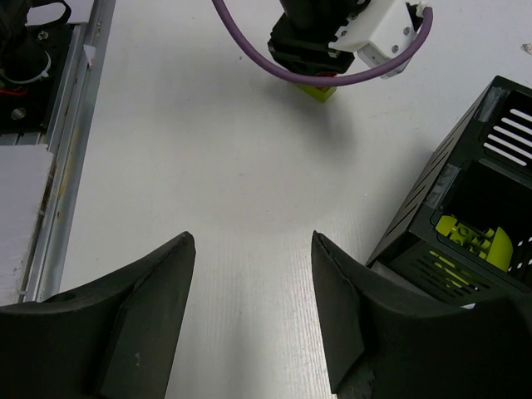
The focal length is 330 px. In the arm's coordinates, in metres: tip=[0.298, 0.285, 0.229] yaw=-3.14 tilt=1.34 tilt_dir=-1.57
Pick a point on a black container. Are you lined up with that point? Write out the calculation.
Black container: at (475, 179)
Spot straight below the gripper: (256, 309)
Error right in the picture ≈ 0.185 m
Error up in the picture ≈ 0.091 m
Picture right, in the arm's axes = (cos(yaw), sin(yaw)) = (cos(-3.14), sin(-3.14)) = (-1.000, -0.002)
Picture up, in the arm's axes = (-sin(yaw), cos(yaw)) = (0.002, -1.000)
Move = error right × picture right + error up × picture up = 0.185 × (-1.000, -0.002) + 0.091 × (0.002, -1.000) = (-0.185, -0.091) m
Goal = tip + move = (0.298, 0.285) + (-0.185, -0.091) = (0.113, 0.194) m
Length of the move = √((-0.185)² + (-0.091)²) = 0.206 m
Lined up (within 0.02 m)? 0.206 ≥ 0.02, so no
